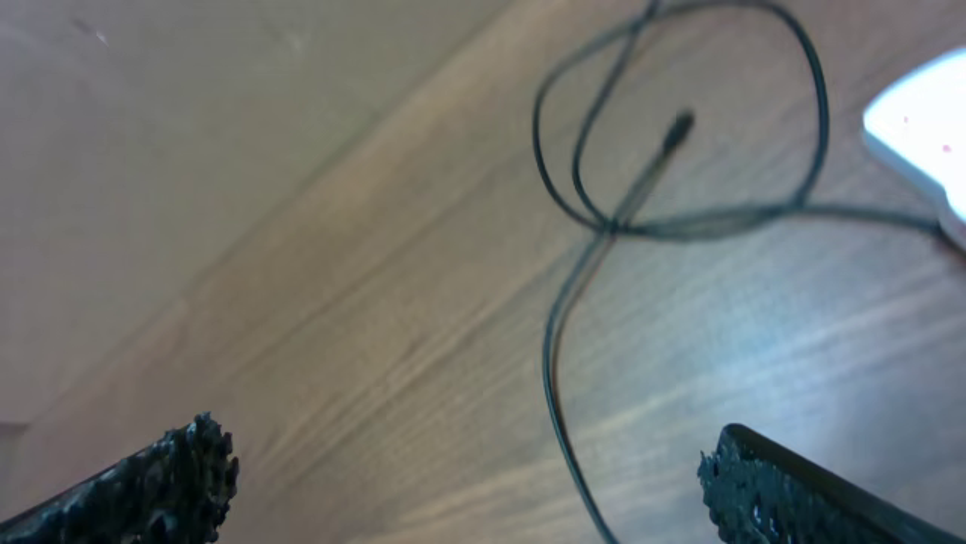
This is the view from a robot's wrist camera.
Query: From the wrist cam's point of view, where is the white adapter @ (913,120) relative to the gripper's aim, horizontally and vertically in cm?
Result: Right: 21.2 cm and up: 3.9 cm.
